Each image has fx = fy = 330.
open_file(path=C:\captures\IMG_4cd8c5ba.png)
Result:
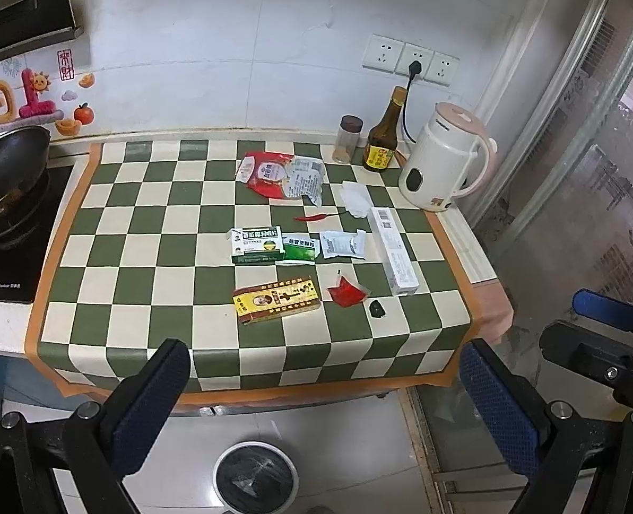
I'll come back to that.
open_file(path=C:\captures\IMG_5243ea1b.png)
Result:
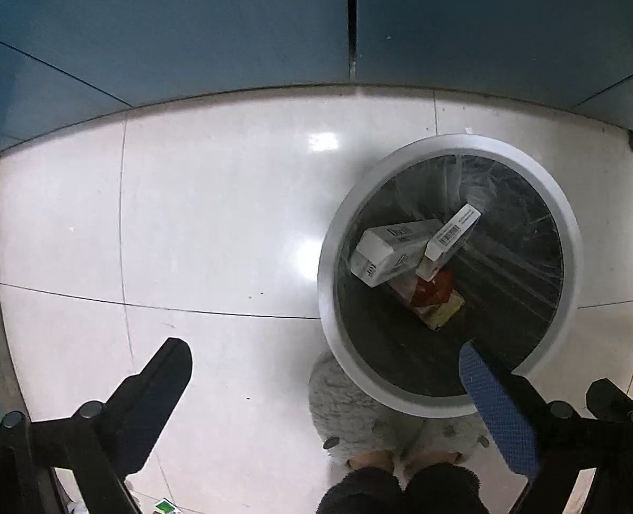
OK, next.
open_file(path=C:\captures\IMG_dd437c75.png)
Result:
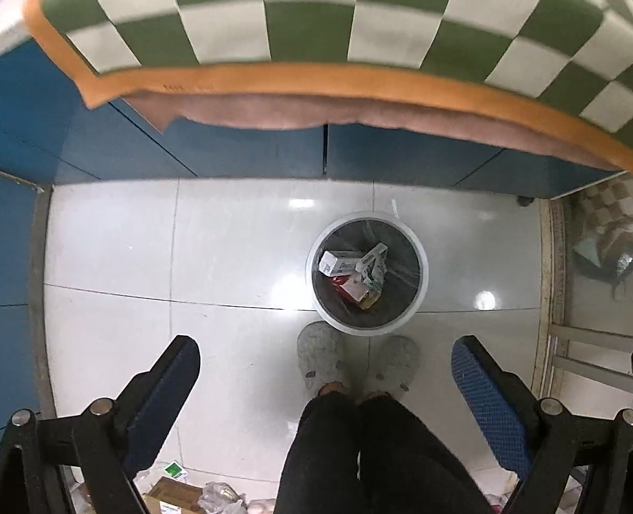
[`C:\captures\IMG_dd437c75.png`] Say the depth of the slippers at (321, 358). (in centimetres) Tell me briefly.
84.6 centimeters from the camera.
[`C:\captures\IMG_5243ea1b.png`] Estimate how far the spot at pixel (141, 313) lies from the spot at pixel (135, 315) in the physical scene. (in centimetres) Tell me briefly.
approx 1.9 centimeters
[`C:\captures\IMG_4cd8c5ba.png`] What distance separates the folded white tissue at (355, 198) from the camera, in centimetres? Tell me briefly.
76.9 centimeters.
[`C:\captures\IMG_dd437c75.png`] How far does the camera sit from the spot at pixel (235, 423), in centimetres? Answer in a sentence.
Its depth is about 90.5 centimeters.
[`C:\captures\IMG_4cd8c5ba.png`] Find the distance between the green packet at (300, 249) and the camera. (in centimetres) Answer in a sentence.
The depth is 64.8 centimeters.
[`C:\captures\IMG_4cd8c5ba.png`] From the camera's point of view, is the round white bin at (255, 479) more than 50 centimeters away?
yes
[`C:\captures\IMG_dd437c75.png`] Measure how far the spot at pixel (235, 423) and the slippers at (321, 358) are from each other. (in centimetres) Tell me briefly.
About 37.3 centimeters.
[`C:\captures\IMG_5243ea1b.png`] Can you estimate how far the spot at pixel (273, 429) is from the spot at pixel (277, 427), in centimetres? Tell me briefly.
Estimated: 1.2 centimeters.
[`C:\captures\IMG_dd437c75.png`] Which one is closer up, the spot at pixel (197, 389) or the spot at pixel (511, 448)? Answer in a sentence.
The spot at pixel (511, 448) is closer.
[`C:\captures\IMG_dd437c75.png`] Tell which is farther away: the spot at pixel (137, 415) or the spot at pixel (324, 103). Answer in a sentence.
The spot at pixel (324, 103) is the farther one.
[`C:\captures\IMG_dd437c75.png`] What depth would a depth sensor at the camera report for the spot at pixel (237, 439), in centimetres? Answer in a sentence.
The camera is 90.1 centimeters from the spot at pixel (237, 439).
